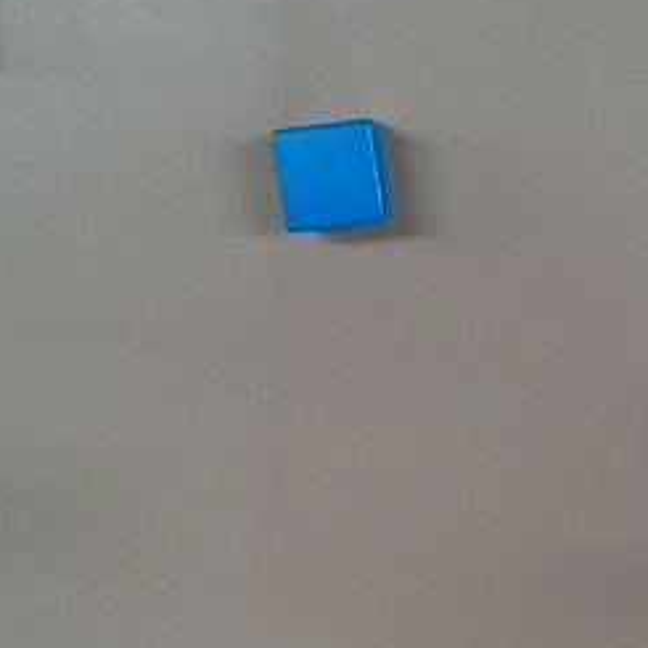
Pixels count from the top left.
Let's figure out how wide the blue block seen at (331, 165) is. The breadth of the blue block seen at (331, 165) is about 5.2 centimeters.
